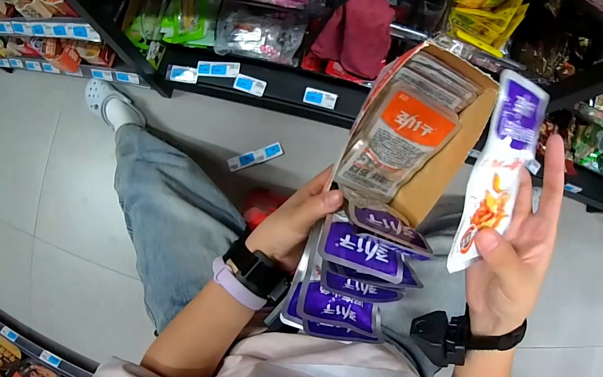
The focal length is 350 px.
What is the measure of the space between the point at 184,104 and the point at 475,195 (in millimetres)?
973

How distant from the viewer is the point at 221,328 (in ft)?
1.031

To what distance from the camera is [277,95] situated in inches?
34.12

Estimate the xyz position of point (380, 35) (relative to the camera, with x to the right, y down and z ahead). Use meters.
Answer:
(0.111, -0.228, 0.471)

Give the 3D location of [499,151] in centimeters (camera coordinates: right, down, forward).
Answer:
(11.4, -2.2, 17.9)

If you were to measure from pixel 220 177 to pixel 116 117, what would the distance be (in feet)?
1.173

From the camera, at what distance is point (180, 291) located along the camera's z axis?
42.8 centimetres

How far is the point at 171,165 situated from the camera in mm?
589

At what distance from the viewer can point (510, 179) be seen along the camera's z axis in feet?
0.650

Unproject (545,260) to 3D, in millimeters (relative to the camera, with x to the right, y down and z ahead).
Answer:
(182, 55, 211)

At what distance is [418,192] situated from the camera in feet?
1.088

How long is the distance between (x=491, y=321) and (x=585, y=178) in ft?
3.349

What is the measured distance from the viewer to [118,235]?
0.914m

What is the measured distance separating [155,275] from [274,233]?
9.61 inches

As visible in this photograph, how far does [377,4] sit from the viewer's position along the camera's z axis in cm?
44.8

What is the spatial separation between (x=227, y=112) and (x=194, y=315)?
0.795 m

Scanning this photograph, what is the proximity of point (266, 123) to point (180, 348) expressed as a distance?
0.794 metres

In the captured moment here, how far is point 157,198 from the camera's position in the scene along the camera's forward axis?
1.688 feet
